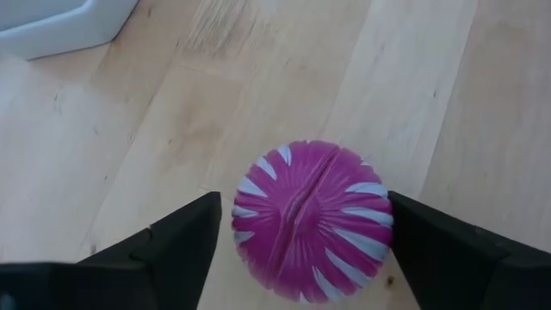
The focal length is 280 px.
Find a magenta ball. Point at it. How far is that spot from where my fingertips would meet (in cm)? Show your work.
Where the fingertips would meet: at (303, 206), depth: about 11.0 cm
Magenta ball: at (312, 211), depth: about 8.2 cm
Ahead = object depth - fingertip depth = 8.2 - 11.0 = -2.8 cm
Right of the fingertips: about 0.0 cm
Down from the fingertips: about -0.3 cm
Distance = sqrt(ahead^2 + right^2 + down^2) = sqrt((-2.8)^2 + 0.0^2 + (-0.3)^2) = 2.8 cm
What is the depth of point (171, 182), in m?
0.139
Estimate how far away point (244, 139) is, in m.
0.136
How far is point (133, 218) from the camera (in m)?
0.138
